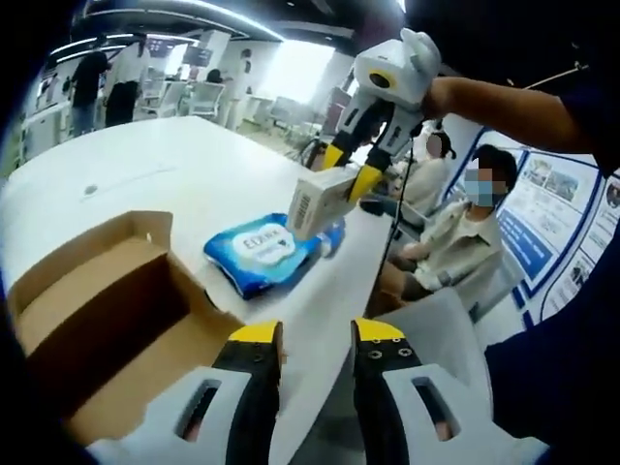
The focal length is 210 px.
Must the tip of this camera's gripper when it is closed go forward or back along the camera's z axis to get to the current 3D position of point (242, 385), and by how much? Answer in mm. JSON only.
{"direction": "back", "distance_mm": 76}

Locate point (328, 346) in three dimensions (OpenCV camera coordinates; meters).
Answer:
(0.016, 0.161, 0.253)

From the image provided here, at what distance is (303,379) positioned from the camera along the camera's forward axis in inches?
7.97

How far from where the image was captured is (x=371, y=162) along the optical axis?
0.674ft

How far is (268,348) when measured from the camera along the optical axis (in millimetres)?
78

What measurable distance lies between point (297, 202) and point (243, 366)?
5.63 inches

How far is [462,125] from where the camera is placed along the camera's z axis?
10.137ft

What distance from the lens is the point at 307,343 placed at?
246 mm

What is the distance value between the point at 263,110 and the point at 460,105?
4.875 meters

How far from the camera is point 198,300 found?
17.0 cm

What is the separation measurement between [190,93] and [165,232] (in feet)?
9.670

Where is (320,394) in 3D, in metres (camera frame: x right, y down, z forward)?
(0.003, 0.199, 0.190)

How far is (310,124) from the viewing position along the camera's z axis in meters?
2.242

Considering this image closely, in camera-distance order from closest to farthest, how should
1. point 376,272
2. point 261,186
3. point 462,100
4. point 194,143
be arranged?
point 462,100 < point 376,272 < point 261,186 < point 194,143

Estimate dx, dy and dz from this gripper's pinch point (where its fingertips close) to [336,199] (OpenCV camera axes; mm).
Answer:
(21, -82, 75)

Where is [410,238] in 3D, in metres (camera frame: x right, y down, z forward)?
(0.775, 0.065, 1.591)

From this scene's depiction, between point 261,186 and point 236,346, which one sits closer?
point 236,346

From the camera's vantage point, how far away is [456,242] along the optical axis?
0.700 m

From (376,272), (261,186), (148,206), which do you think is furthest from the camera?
(261,186)

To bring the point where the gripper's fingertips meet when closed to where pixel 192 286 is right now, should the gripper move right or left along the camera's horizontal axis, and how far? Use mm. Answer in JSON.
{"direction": "left", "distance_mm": 115}

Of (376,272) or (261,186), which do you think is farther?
(261,186)

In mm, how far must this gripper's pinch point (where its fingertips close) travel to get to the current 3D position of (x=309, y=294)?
199

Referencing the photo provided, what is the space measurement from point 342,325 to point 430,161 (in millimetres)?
1722

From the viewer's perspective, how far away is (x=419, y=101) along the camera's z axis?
155mm

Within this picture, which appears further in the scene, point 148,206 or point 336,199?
point 148,206

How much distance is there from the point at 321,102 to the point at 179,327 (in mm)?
4900

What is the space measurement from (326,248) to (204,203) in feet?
0.883
